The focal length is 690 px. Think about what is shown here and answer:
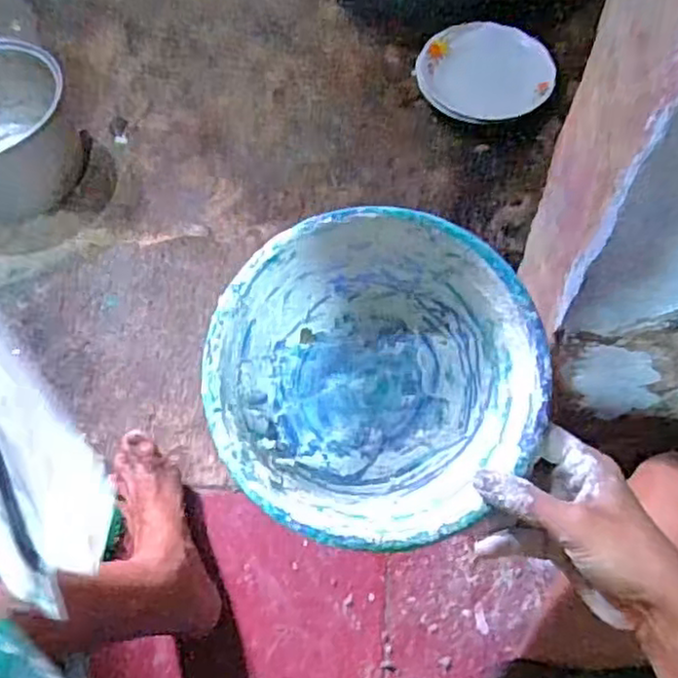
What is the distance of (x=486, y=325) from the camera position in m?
0.451

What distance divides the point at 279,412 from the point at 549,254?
0.255 metres

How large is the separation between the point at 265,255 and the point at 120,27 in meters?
1.057

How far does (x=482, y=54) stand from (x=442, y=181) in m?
0.225

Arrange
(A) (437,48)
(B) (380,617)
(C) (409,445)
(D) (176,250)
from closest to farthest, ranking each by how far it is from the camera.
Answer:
(C) (409,445)
(B) (380,617)
(D) (176,250)
(A) (437,48)

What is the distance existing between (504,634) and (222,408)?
0.462 meters

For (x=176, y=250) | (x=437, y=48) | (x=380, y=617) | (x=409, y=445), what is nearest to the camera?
(x=409, y=445)

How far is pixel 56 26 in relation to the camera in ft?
4.247

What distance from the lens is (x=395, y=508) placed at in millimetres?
420

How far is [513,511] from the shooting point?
376mm

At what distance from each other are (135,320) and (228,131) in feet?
1.287

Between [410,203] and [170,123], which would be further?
[170,123]

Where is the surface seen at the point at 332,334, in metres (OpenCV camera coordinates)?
(-0.004, -0.003, 0.477)

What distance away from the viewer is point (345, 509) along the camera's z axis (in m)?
0.416

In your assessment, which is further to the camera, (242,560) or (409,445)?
(242,560)

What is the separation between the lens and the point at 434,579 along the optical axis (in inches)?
29.07

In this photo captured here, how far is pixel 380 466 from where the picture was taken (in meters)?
0.457

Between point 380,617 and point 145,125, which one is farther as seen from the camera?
point 145,125

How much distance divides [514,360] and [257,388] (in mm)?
166

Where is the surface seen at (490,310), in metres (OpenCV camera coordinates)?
(0.097, -0.018, 0.445)

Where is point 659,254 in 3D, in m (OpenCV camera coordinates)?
(0.198, -0.052, 0.427)

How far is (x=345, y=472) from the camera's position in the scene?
0.455m

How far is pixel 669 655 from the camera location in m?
0.347
